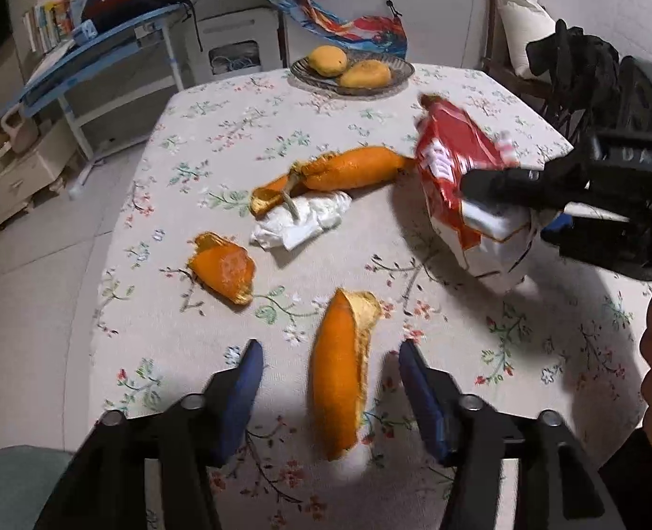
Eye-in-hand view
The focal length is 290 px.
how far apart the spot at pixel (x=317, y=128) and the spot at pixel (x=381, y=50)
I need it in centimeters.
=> About 97.9cm.
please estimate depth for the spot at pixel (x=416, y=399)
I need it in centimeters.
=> About 8.8cm.
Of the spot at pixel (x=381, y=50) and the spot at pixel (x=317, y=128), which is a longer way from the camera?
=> The spot at pixel (x=381, y=50).
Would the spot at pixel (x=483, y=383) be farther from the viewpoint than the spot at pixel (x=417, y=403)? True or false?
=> True.
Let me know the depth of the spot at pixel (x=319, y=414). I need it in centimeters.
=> About 10.3cm.
